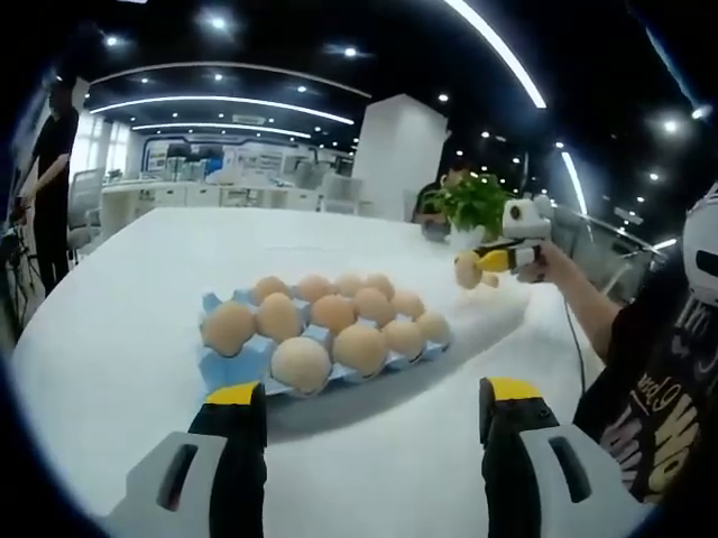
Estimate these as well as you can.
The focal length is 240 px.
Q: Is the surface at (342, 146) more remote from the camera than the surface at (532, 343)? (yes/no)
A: Yes.
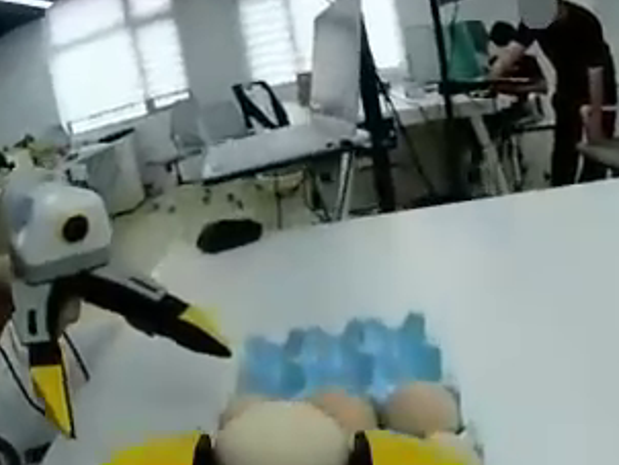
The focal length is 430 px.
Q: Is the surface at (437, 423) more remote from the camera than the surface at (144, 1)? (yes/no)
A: No.
